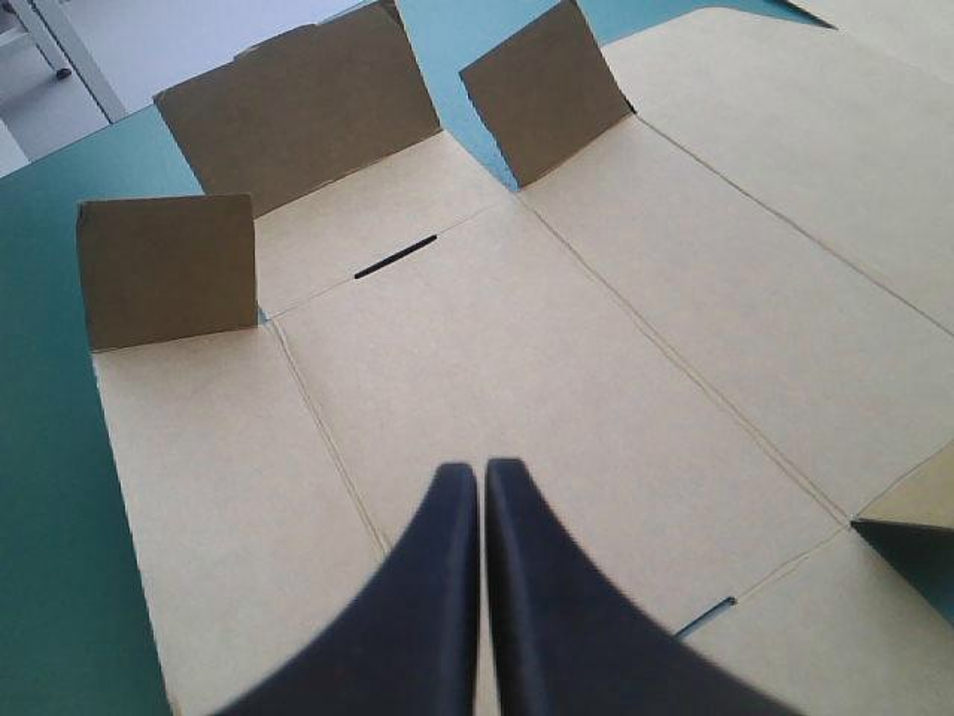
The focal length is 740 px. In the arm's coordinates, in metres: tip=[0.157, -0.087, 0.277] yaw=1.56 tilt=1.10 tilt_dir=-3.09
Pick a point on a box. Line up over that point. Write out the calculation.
Box: at (596, 360)
Where the gripper would land: below the image
Gap right in the image ≈ 0.041 m
Gap up in the image ≈ 0.194 m
Image right, in the arm's axes = (cos(yaw), sin(yaw)) = (cos(1.56), sin(1.56)) = (0.011, 1.000)
Image up, in the arm's axes = (-sin(yaw), cos(yaw)) = (-1.000, 0.011)
Move = gap right · image right + gap up · image up = 0.041 · (0.011, 1.000) + 0.194 · (-1.000, 0.011) = (-0.194, 0.043) m
Target = tip + move = (0.157, -0.087) + (-0.194, 0.043) = (-0.037, -0.044) m
Length of the move = √((-0.194)² + 0.043²) = 0.199 m
Lined up to begin with (within 0.02 m)? 0.199 ≥ 0.02, so no
